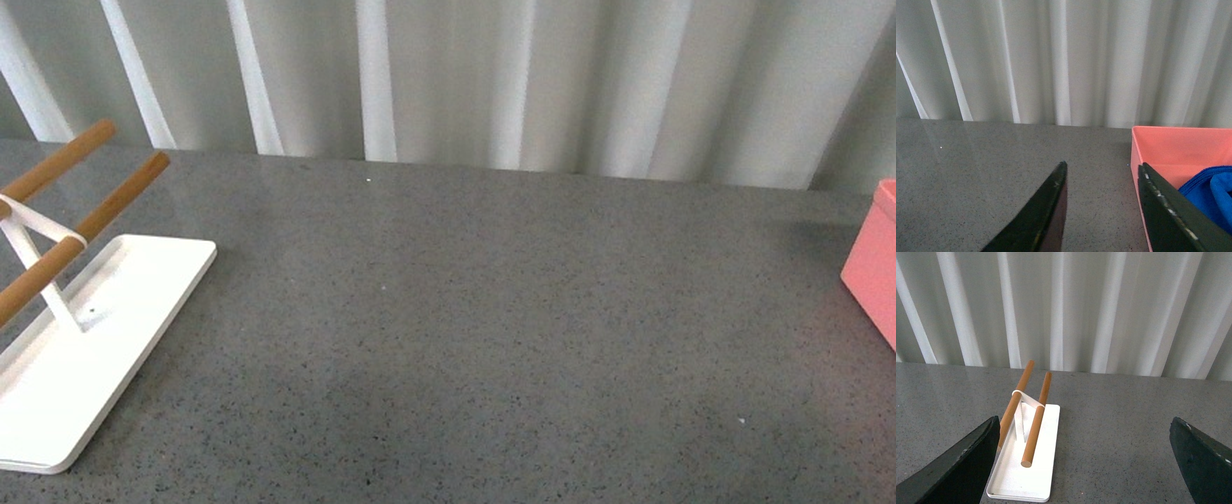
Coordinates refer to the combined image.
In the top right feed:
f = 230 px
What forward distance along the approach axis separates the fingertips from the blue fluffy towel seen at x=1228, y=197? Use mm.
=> 183
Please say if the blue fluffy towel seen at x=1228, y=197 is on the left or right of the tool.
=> right
